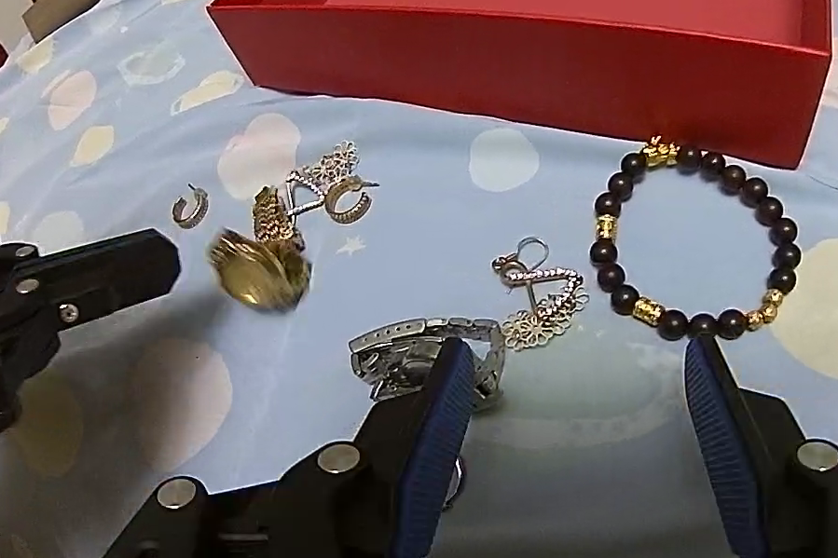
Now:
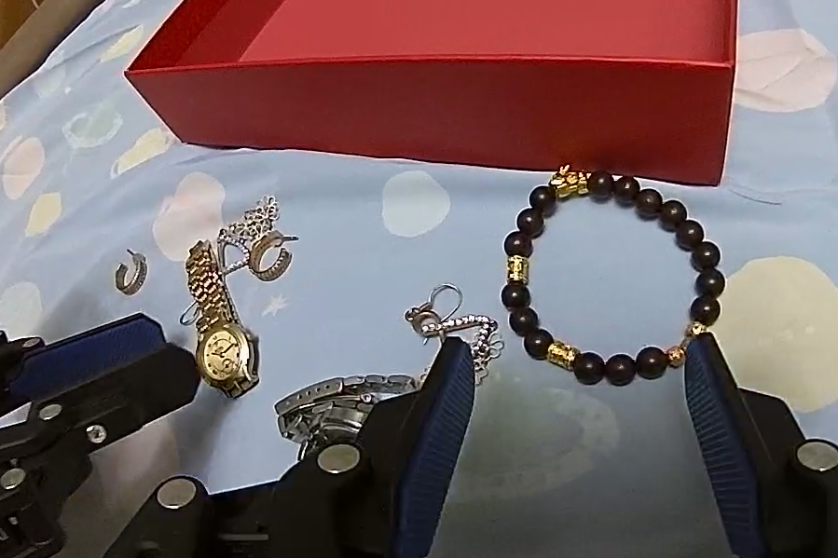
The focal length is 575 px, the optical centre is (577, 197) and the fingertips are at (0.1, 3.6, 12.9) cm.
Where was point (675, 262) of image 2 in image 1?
[754, 235]
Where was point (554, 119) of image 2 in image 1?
[654, 90]
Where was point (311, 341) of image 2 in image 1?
[392, 280]
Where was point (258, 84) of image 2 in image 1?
[344, 30]
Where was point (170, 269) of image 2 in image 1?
[233, 207]
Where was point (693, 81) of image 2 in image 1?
[788, 65]
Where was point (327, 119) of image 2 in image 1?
[414, 72]
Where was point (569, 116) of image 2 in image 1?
[662, 89]
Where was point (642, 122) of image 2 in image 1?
[734, 101]
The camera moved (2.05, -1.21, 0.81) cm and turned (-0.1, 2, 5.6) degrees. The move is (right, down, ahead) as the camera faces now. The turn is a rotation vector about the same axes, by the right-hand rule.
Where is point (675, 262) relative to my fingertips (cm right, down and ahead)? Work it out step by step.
Same point in image 1: (754, 235)
Lens distortion: too large to triangulate
Depth by eye ≈ 15.8 cm
Right of the camera = (x - centre x) · depth / focal length = (675 - 577) · 15.8 / 575 = 2.7 cm
Down from the camera = (y - centre y) · depth / focal length = (262 - 197) · 15.8 / 575 = 1.8 cm
Offset = (right, down, depth) - fingertips = (2.7, 1.8, 15.8) - (0.1, 3.6, 12.9) = (2.6, -1.8, 2.9) cm
Between the fingers? no
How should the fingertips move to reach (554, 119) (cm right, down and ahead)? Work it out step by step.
Same point in image 1: (654, 90)
Lens distortion: small
Corrected for the turn = (654, 90) rotated by (0.1, -2, -5.6) degrees = (623, 83)
Shift in x = 623 - 554 = 69 px
Pixels from centre = 623 - 577 = 46 px
Depth = (focal length · move right - pixels from centre · move ahead) / shift = (575 · 2.05 - 46 · 0.81) / 69 = (1178.75 - 37.26) / 69 = 1141.49 / 69 = 16.5 cm
Right of the camera = (x - centre x) · depth / focal length = (554 - 577) · 16.5 / 575 = -0.7 cm
Down from the camera = (y - centre y) · depth / focal length = (119 - 197) · 16.5 / 575 = -2.2 cm
Offset = (right, down, depth) - fingertips = (-0.7, -2.2, 16.5) - (0.1, 3.6, 12.9) = (-0.8, -5.8, 3.6) cm
Between the fingers? no
